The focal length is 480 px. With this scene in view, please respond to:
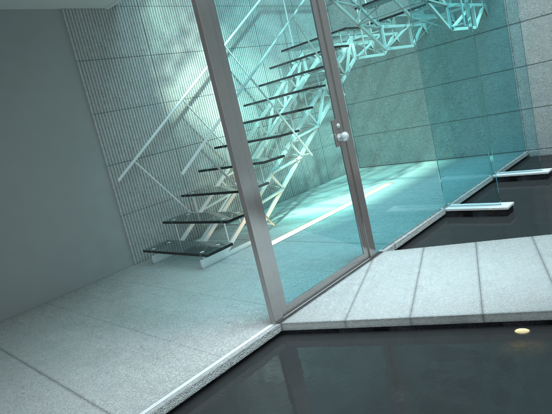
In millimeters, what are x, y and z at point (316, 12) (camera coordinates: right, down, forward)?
(211, -919, 2471)

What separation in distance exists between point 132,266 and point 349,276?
199 centimetres

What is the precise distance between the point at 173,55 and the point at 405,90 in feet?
6.95

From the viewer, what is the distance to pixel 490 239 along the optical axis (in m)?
2.72

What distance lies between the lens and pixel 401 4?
3099mm

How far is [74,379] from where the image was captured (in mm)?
2058

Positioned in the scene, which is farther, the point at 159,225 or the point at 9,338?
the point at 159,225

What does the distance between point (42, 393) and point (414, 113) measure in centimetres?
259

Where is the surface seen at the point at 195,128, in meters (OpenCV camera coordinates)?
(-0.73, -0.56, 4.31)

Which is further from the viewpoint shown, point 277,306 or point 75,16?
point 75,16

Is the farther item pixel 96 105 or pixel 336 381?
pixel 96 105

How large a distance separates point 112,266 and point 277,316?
6.57 feet

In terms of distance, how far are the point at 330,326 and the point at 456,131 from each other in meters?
1.79

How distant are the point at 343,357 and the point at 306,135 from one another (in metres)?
1.06

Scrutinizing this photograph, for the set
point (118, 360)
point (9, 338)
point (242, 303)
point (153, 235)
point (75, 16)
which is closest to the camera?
point (118, 360)

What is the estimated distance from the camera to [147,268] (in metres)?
3.61

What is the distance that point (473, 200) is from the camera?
10.6 feet

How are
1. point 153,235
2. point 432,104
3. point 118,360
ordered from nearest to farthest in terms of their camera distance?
point 118,360 < point 432,104 < point 153,235

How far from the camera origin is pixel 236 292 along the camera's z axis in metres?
2.65

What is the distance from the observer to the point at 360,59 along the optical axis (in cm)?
273

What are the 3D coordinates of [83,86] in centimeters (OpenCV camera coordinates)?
(-145, -78, 360)

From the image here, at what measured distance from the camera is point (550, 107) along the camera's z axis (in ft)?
14.6

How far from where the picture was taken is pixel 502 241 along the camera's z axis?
8.15 ft
